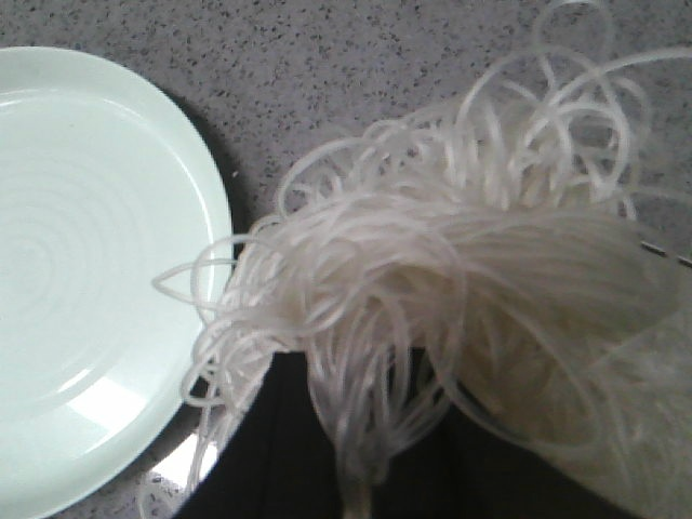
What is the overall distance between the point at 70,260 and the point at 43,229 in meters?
0.018

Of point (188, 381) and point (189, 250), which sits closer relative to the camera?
point (188, 381)

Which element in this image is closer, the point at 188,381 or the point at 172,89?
the point at 188,381

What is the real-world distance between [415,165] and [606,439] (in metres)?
0.086

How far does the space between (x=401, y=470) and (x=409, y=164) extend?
0.097m

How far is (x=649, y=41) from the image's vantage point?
0.235 metres

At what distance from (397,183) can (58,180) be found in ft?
0.500

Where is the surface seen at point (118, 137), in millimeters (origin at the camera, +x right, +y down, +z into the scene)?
(-94, -46, 224)

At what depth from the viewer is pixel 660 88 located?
0.228 m

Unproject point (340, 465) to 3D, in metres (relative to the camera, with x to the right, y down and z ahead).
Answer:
(0.000, 0.035, 0.086)

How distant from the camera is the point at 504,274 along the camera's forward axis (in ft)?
0.417

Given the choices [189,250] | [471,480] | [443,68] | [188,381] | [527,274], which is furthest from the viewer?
[443,68]

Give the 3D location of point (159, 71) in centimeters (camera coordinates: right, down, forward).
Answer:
(-8.1, -7.7, 23.7)

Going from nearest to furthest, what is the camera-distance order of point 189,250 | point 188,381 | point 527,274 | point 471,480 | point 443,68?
point 471,480
point 527,274
point 188,381
point 189,250
point 443,68

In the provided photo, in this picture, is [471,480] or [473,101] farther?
[473,101]

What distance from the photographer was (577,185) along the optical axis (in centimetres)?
16.0

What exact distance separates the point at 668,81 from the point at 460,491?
22.2cm

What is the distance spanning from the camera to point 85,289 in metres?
0.210

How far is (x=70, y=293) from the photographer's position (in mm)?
209

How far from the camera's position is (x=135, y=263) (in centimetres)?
21.1

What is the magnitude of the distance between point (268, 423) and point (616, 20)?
0.241 metres

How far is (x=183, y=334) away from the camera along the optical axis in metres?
0.194

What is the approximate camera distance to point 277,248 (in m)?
0.142
